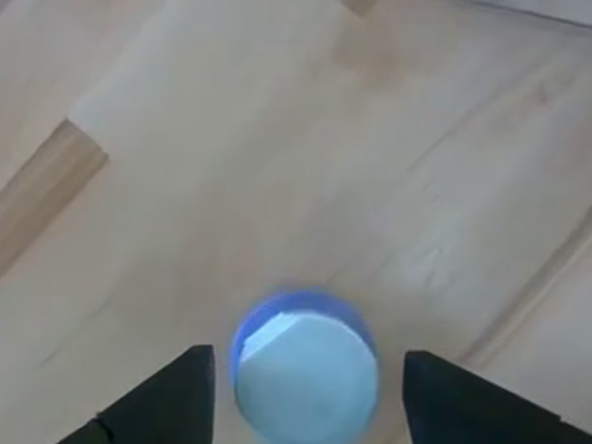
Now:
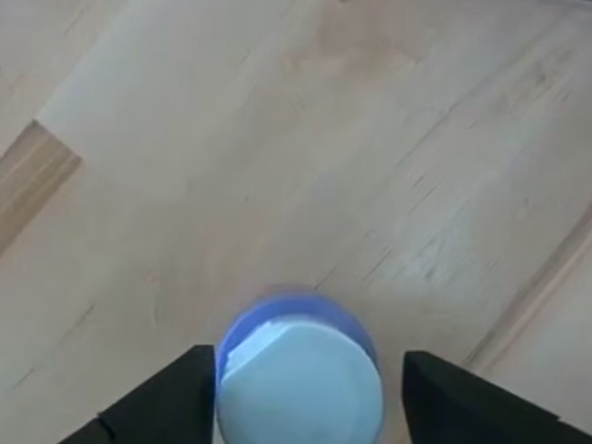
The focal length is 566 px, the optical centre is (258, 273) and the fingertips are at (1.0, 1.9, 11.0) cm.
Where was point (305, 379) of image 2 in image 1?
[312, 361]
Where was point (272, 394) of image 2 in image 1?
[284, 376]
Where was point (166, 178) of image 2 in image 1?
[187, 177]
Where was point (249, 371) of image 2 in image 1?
[265, 354]
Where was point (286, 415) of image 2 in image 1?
[295, 390]
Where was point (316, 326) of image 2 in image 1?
[323, 318]
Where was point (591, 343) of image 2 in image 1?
[579, 347]
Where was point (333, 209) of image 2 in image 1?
[343, 213]
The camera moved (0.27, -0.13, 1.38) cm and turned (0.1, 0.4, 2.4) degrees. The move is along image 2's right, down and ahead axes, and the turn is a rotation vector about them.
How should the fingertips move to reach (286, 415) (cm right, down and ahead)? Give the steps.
In image 1: (295, 390)
Lens distortion: small
With the camera's turn undone = (295, 390) rotated by (-0.1, -0.4, -2.4) degrees = (296, 389)
Parallax in y = 389 - 415 = -26 px
Pixels from centre = 389 - 273 = 116 px
Depth = (focal length · move down - pixels from centre · move ahead) / parallax = (566 · (-0.13) - 116 · 1.38) / (-26) = (-73.58 - 160.08) / (-26) = -233.66 / (-26) = 9.0 cm
Right of the camera = (x - centre x) · depth / focal length = (286 - 258) · 9.0 / 566 = 0.4 cm
Down from the camera = (y - centre y) · depth / focal length = (415 - 273) · 9.0 / 566 = 2.3 cm
Offset = (right, down, depth) - fingertips = (0.4, 2.3, 9.0) - (1.0, 1.9, 11.0) = (-0.6, 0.4, -2.0) cm
Between the fingers? yes
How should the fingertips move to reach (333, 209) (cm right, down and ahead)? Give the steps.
In image 1: (343, 213)
Lens distortion: small
With the camera's turn undone = (343, 213) rotated by (-0.1, -0.4, -2.4) degrees = (336, 211)
Parallax in x = 336 - 333 = 3 px, too small to triangulate
Estimated depth ≈ 18.8 cm
Right of the camera = (x - centre x) · depth / focal length = (333 - 258) · 18.8 / 566 = 2.5 cm
Down from the camera = (y - centre y) · depth / focal length = (209 - 273) · 18.8 / 566 = -2.1 cm
Offset = (right, down, depth) - fingertips = (2.5, -2.1, 18.8) - (1.0, 1.9, 11.0) = (1.5, -4.0, 7.8) cm
Between the fingers? no
